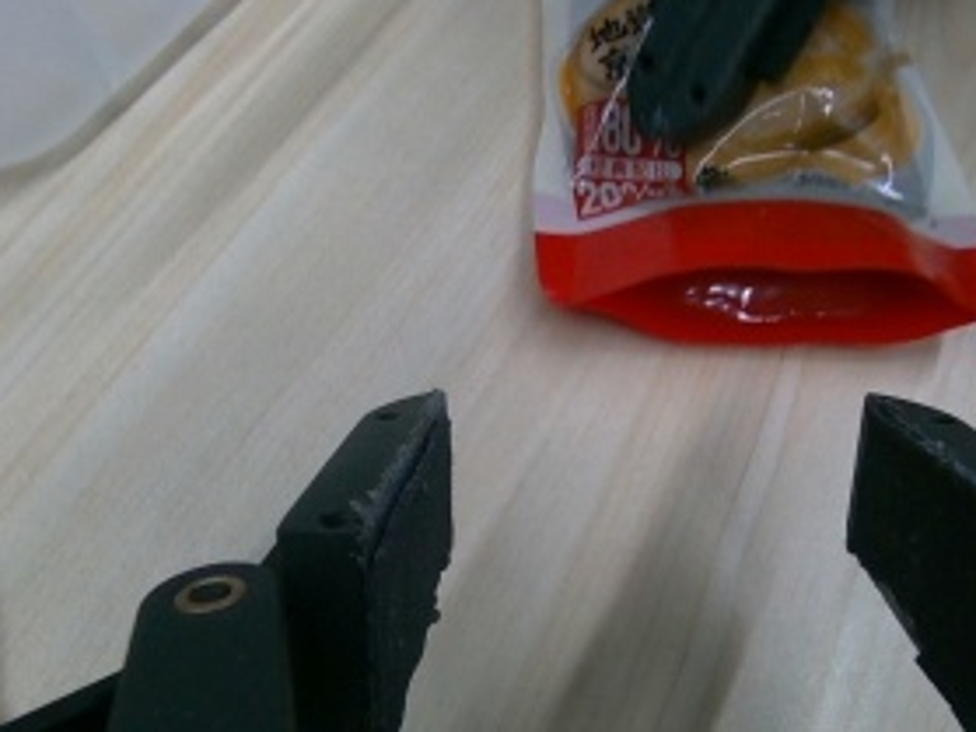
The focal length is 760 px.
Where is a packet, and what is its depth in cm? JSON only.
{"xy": [792, 232], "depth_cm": 13.9}
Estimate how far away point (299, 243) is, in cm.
14.4
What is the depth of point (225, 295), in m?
0.138
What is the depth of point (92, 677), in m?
0.110
